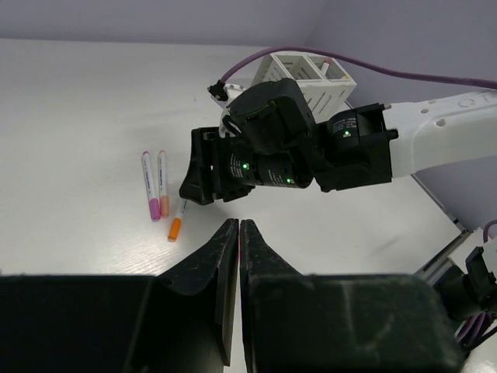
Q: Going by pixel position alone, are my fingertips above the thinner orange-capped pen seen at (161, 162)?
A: No.
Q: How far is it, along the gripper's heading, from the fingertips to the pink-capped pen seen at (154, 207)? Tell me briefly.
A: Around 0.175m to go.
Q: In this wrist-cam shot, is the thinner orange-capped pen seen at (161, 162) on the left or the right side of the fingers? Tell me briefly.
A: Left, as far as I can tell.
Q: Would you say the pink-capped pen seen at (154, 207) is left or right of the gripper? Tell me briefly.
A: My answer: left.
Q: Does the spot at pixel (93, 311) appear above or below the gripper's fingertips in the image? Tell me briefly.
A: The spot at pixel (93, 311) appears below the gripper's fingertips in the image.
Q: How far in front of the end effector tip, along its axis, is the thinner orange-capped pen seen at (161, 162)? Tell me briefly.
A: Approximately 0.262m.
